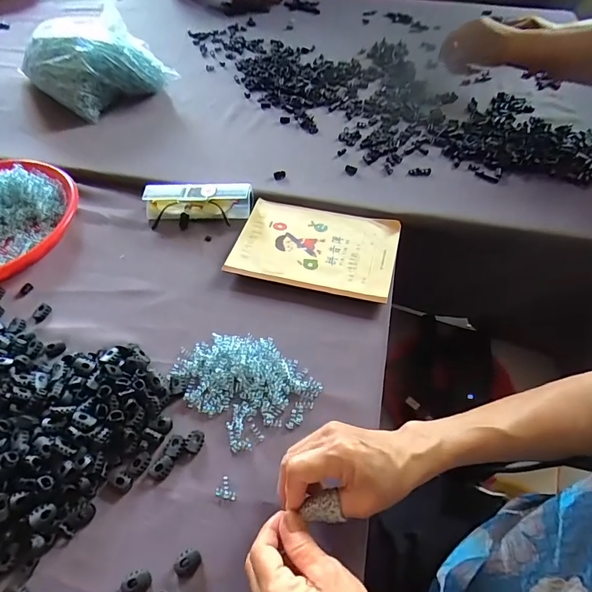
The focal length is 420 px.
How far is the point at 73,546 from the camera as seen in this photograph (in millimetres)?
362

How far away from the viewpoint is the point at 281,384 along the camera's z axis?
44.4cm

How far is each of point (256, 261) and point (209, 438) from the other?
23.0 centimetres

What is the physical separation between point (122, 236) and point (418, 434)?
473mm

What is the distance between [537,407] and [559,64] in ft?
2.023

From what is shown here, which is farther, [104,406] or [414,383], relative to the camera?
[414,383]

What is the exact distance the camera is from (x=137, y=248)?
584mm

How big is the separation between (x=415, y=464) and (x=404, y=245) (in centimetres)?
34.0

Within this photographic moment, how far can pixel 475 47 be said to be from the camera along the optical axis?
0.716 m

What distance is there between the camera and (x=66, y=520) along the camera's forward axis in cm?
36.8

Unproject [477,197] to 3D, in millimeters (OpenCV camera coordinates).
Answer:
(272, -147, 629)

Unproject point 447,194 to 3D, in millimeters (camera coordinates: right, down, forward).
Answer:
(229, -154, 634)

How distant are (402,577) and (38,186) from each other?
27.32 inches

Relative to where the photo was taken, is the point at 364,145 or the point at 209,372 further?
the point at 364,145

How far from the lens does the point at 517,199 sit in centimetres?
63.0

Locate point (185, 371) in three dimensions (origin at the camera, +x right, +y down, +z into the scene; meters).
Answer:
(-0.120, 0.083, 0.458)

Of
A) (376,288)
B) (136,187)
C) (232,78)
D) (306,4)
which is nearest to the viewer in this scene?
(376,288)

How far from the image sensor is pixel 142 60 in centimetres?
77.4

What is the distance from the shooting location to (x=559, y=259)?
59.3cm

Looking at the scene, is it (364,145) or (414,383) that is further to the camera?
(414,383)

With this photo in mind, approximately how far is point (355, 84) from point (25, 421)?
784 millimetres

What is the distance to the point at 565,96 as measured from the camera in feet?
2.678

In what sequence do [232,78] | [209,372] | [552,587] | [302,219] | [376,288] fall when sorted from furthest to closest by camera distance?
[232,78] > [302,219] > [376,288] > [209,372] > [552,587]
